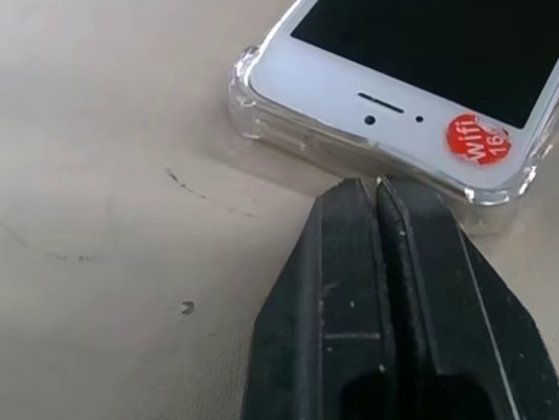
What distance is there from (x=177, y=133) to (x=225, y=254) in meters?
0.029

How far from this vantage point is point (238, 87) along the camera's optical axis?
0.109 m

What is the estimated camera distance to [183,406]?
9.0cm

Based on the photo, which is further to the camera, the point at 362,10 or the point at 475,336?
the point at 362,10

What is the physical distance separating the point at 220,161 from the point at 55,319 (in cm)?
4.0

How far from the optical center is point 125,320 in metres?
0.098

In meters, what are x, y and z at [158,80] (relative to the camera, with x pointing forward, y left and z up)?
(0.125, 0.026, 0.028)

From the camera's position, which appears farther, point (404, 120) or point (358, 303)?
point (404, 120)

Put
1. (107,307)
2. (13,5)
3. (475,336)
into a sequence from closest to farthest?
(475,336) → (107,307) → (13,5)

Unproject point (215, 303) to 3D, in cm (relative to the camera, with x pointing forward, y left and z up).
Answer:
(9.8, 1.1, -1.6)

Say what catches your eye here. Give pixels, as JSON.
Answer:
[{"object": "clear plastic phone case", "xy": [258, 113]}]

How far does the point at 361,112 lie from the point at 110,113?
0.174 feet

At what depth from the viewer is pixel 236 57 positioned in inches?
4.97

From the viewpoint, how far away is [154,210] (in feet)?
0.357

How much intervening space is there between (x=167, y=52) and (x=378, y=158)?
0.057 metres

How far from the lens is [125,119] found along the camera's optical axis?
120 mm

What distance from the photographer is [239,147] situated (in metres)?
0.115

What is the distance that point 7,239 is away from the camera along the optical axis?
108 millimetres
